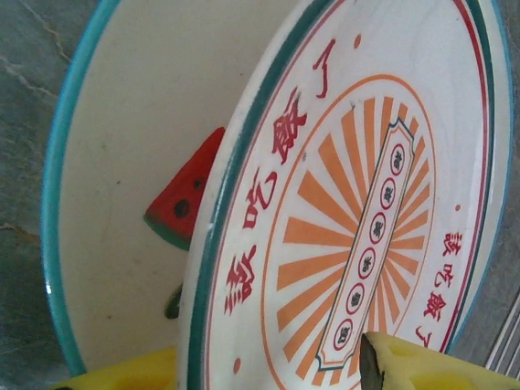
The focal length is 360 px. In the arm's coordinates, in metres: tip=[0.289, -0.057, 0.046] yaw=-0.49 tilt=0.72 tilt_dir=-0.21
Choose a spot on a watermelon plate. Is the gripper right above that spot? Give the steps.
Watermelon plate: pixel (129, 183)
Going straight down, the gripper lands at: (283, 346)
Offset right in the picture ≈ -0.027 m
Offset up in the picture ≈ 0.044 m
Picture right, in the arm's axes = (cos(yaw), sin(yaw)) = (cos(-0.49), sin(-0.49)) = (0.882, -0.471)
Picture up, in the arm's axes = (-sin(yaw), cos(yaw)) = (0.471, 0.882)
Move = offset right · picture right + offset up · picture up = -0.027 · (0.882, -0.471) + 0.044 · (0.471, 0.882) = (-0.003, 0.052) m
Target = tip + move = (0.289, -0.057) + (-0.003, 0.052) = (0.286, -0.005) m
Length of the move = √((-0.003)² + 0.052²) = 0.052 m
Lined up (within 0.02 m)? 0.052 ≥ 0.02, so no
